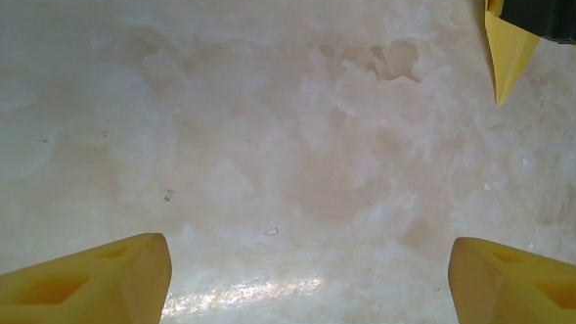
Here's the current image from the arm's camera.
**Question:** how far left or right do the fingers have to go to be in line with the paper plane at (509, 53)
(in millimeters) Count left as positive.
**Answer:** -148

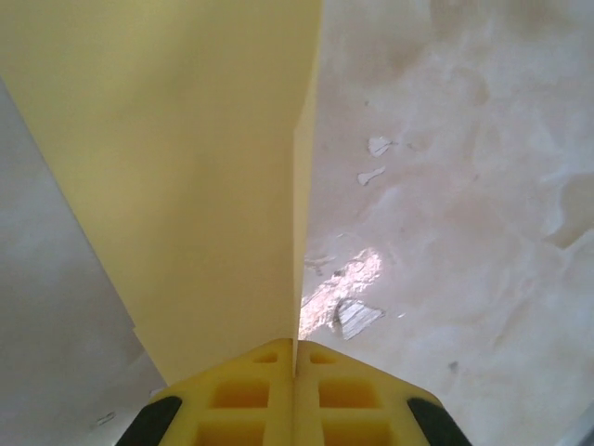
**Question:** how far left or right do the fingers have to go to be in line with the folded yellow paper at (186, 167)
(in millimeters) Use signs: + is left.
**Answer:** 31

